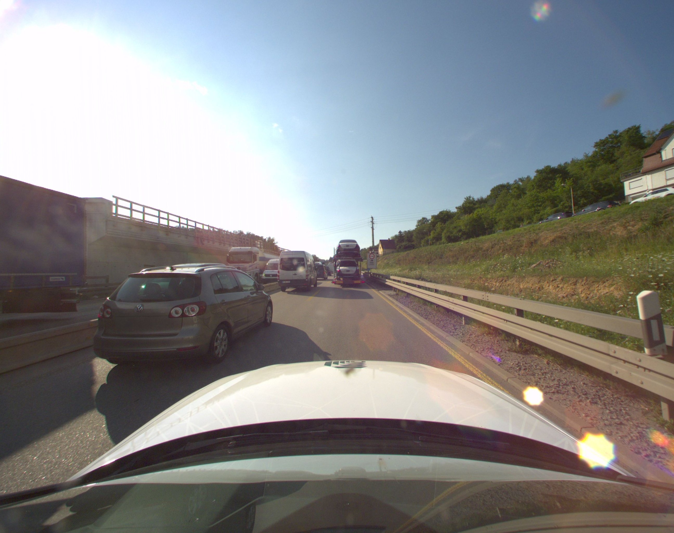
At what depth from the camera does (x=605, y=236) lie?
69.7 ft

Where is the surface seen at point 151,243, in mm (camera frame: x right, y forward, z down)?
(-15723, 20880, -1734)

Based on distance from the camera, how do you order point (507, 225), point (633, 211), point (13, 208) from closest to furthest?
point (13, 208)
point (633, 211)
point (507, 225)

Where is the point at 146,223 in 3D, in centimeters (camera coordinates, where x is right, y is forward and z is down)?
(-1547, 1995, -327)

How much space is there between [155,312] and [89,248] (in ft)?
28.1

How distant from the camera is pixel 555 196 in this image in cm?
5909

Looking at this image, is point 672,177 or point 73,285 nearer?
point 73,285

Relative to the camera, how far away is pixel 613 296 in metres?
6.99

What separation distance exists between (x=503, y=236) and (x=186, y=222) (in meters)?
42.1

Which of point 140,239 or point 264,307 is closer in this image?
point 264,307

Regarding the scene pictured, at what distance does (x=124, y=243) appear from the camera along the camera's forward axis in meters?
18.6

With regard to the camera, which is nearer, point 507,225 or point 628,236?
point 628,236

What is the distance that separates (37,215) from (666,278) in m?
16.7

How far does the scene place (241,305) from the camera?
490 cm

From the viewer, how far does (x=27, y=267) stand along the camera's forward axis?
701 centimetres

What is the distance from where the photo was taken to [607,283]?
836cm

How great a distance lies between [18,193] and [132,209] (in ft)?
44.8

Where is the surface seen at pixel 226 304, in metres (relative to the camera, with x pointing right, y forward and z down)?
(-2.04, 4.46, 0.69)

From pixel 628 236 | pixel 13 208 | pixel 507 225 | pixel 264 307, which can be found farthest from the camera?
pixel 507 225

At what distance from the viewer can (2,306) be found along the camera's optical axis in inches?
255

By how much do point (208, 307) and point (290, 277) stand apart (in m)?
11.5

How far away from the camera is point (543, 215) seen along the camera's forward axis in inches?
2152

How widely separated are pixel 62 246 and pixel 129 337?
26.6 ft
